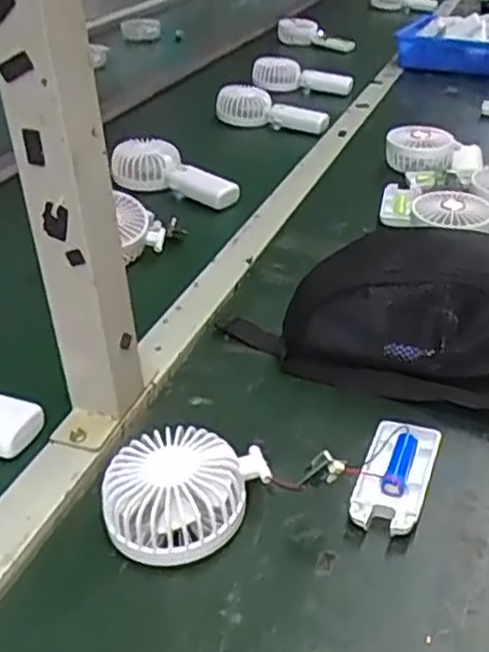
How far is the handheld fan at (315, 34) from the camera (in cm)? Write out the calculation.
Edge pixels: (277, 31), (355, 42)
Real size ~ 17.4 cm
Size in the image = sqrt((355 - 277)**2 + (42 - 31)**2) = 79 px
Focal length ~ 720 px
Distance from the camera = focal length * real size / size in the image = 720 * 17.4 / 79 = 158.6 cm
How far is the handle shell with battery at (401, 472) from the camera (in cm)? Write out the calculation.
Edge pixels: (421, 426), (390, 536)
Real size ~ 7.8 cm
Size in the image = sqrt((421 - 390)**2 + (536 - 426)**2) = 114 px
Distance from the camera = focal length * real size / size in the image = 720 * 7.8 / 114 = 49.3 cm
